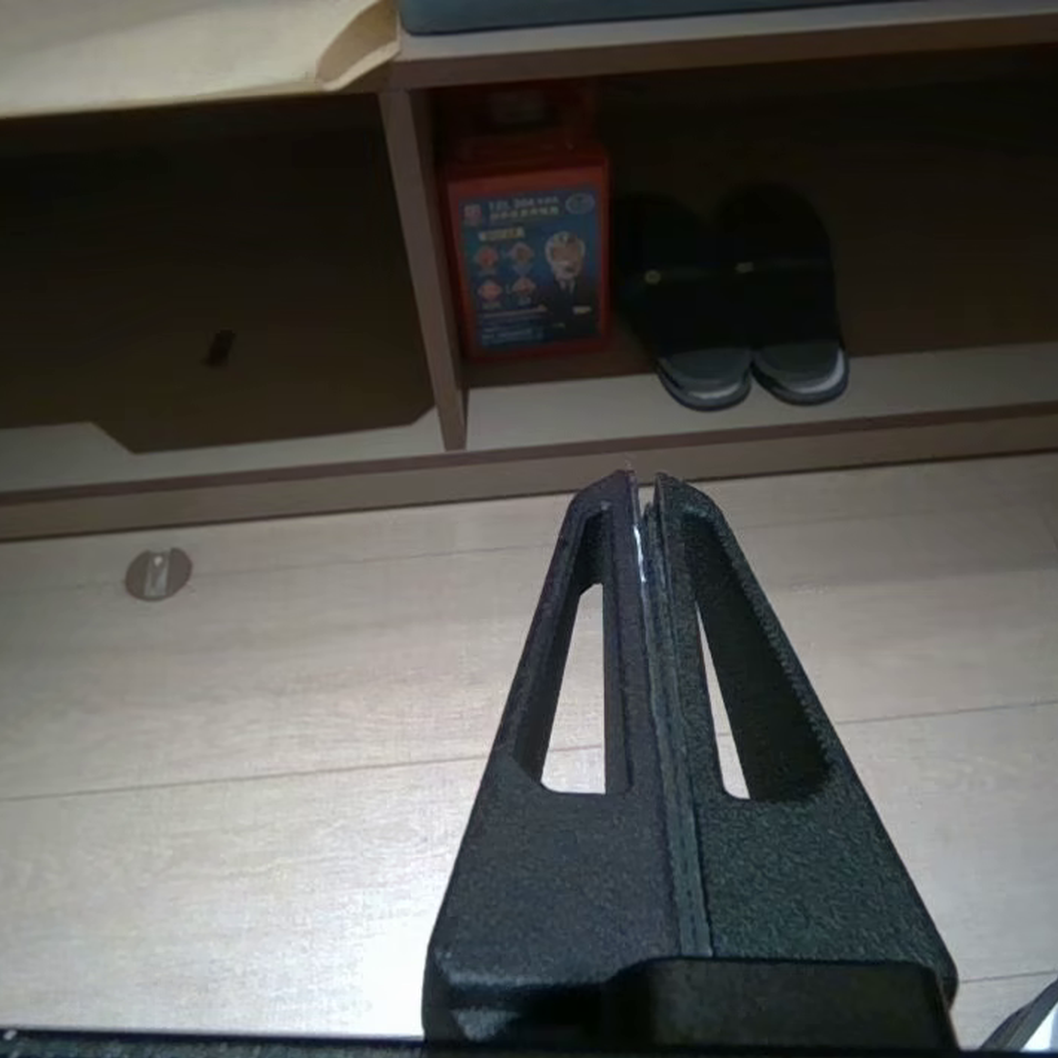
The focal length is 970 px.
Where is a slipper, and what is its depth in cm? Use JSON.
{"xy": [668, 280], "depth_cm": 90.2}
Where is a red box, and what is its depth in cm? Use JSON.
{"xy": [524, 173], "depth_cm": 75.2}
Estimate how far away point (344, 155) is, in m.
1.08
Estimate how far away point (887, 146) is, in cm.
106.7
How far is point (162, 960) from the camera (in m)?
0.69
